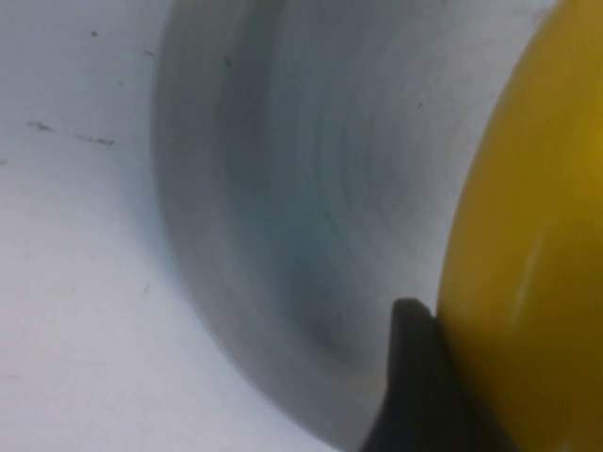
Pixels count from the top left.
Find the real distance, not the image one, between the grey plate seen at (283, 188) and the spot at pixel (303, 337). I need it in inches.
2.0
Please determine how far apart the spot at pixel (291, 382) and the spot at pixel (171, 253) are. I need it in inches.
2.3
Compute the norm of the vector from the spot at pixel (351, 98) to the spot at pixel (236, 25). I need it in inches.
1.6
